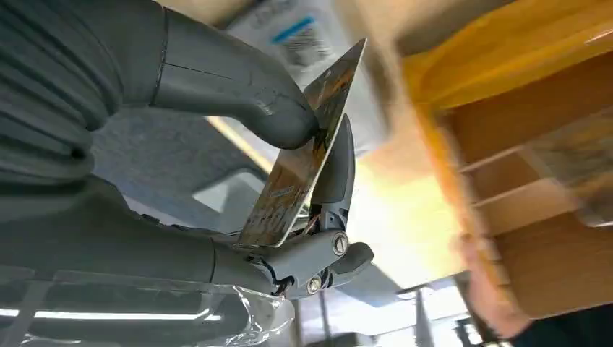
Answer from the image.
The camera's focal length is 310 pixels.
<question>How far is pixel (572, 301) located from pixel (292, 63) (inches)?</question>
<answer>~9.4 in.</answer>
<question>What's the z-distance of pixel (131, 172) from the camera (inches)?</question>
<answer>~52.7 in.</answer>
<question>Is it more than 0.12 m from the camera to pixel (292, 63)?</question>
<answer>Yes.</answer>
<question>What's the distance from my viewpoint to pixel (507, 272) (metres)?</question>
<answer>~0.233 m.</answer>
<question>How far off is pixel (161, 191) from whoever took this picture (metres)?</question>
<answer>~1.477 m.</answer>
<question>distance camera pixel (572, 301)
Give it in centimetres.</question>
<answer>~20.7 cm.</answer>
